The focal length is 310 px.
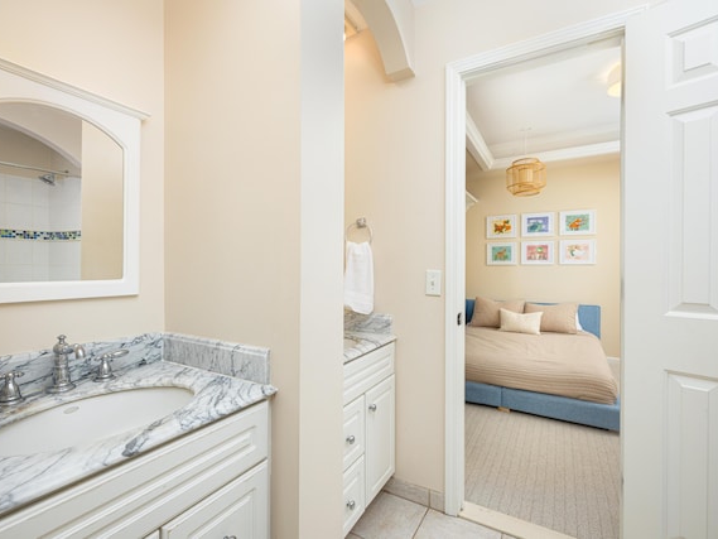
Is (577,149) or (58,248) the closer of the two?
(58,248)

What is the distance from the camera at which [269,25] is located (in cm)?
96

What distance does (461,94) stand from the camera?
157cm

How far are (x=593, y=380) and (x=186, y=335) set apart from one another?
284 centimetres

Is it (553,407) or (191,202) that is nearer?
(191,202)

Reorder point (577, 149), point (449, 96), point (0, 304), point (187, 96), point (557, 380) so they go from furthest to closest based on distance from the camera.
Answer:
point (577, 149) > point (557, 380) > point (449, 96) > point (187, 96) > point (0, 304)

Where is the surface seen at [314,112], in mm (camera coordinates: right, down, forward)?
(-136, -486, 960)

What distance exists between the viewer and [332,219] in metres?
1.04

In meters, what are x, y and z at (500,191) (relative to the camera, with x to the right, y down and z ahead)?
(2.13, -1.18, 4.60)

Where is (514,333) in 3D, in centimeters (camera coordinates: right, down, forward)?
(189, 78, 372)

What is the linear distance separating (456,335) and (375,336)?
43 centimetres

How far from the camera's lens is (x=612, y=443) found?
7.22ft

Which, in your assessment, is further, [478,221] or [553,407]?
[478,221]

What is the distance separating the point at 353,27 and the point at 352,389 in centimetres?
198

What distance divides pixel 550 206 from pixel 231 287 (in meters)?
4.61

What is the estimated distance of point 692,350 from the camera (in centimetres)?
104

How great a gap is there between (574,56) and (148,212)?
195 cm

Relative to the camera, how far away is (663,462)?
109 cm

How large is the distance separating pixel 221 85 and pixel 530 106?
2.95 metres

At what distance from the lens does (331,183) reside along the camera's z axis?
1040mm

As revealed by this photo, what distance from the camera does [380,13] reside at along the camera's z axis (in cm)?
147

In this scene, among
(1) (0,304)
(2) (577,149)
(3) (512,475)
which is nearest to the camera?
(1) (0,304)

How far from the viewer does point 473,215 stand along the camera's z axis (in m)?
4.83
